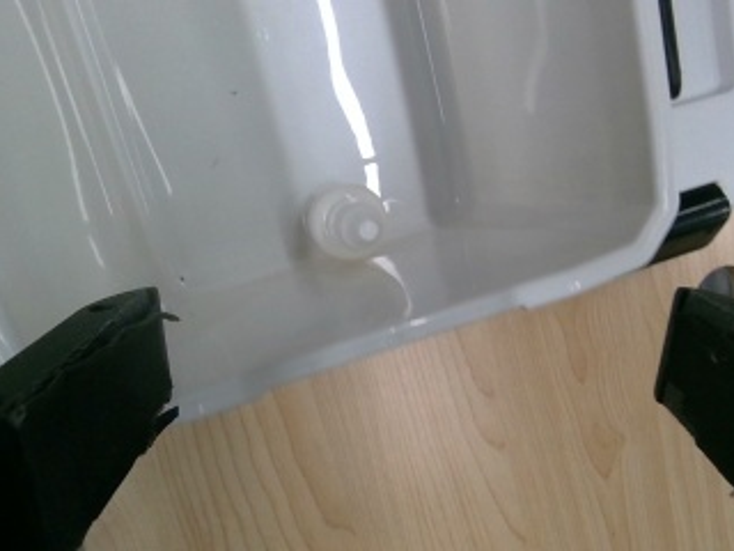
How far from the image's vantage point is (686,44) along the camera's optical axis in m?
0.258

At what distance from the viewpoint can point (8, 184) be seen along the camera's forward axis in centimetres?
21.0

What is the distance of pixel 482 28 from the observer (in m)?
0.216

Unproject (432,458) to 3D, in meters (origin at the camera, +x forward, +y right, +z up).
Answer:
(0.278, 0.037, -0.102)

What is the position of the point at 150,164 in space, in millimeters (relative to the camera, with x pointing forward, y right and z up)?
(225, -98, 50)

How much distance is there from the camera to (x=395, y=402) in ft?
0.880

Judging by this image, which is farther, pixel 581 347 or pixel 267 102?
pixel 581 347

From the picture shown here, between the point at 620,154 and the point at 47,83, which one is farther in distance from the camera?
the point at 47,83

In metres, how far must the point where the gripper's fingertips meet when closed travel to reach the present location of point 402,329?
0.018

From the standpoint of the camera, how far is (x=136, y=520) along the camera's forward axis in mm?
248

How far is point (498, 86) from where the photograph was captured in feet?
0.700

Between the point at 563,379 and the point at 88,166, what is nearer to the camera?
the point at 88,166

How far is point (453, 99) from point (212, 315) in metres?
0.154

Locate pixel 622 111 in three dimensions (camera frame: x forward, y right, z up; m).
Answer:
(0.147, 0.076, 0.049)

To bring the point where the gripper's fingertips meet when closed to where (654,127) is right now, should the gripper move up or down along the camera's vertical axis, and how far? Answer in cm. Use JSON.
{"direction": "up", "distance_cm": 4.8}

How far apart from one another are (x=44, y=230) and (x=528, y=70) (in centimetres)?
21.3

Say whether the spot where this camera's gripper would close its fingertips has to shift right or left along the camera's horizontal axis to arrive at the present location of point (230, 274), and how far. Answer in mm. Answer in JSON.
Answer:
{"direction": "left", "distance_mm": 75}

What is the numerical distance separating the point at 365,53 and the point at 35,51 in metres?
0.142

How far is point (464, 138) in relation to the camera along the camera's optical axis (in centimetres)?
24.5

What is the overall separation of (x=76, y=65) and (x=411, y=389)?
21.9cm

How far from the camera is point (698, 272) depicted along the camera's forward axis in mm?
299

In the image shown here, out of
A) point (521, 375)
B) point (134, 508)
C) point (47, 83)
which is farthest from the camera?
point (521, 375)

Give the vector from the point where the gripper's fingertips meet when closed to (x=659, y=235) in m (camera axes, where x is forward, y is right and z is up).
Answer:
(0.029, 0.074, 0.018)

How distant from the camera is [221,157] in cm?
23.1

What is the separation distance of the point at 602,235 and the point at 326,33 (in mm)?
158

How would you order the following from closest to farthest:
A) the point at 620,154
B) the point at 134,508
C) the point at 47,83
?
1. the point at 620,154
2. the point at 47,83
3. the point at 134,508
